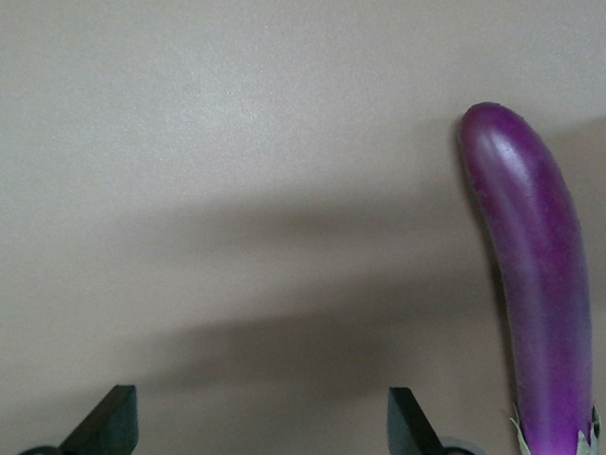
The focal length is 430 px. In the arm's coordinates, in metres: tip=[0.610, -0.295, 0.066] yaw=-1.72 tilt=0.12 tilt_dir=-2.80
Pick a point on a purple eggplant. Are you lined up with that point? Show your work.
Purple eggplant: at (514, 175)
Where the gripper would land: (264, 326)
Offset right in the picture ~ 0.110 m
Offset up in the picture ~ 0.080 m
Picture right, in the arm's axes = (cos(yaw), sin(yaw)) = (cos(-1.72), sin(-1.72)) = (-0.149, -0.989)
Picture up, in the arm's axes = (-sin(yaw), cos(yaw)) = (0.989, -0.149)
Move = offset right * picture right + offset up * picture up = 0.110 * (-0.149, -0.989) + 0.080 * (0.989, -0.149) = (0.063, -0.121) m
New position = tip + move = (0.610, -0.295) + (0.063, -0.121) = (0.673, -0.416) m
Length of the move = sqrt(0.063**2 + (-0.121)**2) = 0.136 m
Lined up (within 0.02 m)? 0.136 >= 0.02, so no
